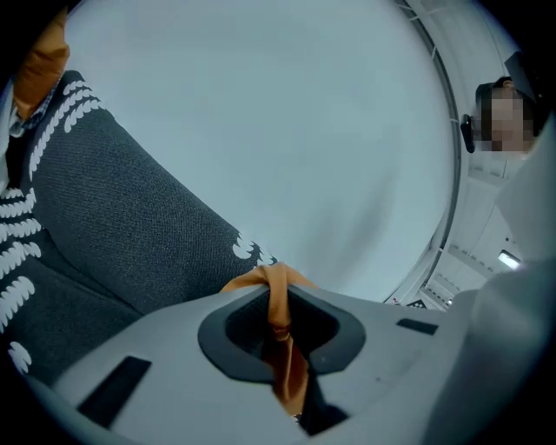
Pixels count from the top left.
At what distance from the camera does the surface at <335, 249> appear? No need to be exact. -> roughly 17 inches
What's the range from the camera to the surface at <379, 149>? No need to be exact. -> roughly 14 inches
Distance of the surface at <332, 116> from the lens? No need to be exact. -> roughly 11 inches
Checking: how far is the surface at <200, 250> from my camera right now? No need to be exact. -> roughly 8 inches
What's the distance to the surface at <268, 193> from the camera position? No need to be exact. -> roughly 13 inches
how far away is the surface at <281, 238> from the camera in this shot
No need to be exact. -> roughly 15 inches
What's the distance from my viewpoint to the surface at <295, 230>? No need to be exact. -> roughly 15 inches
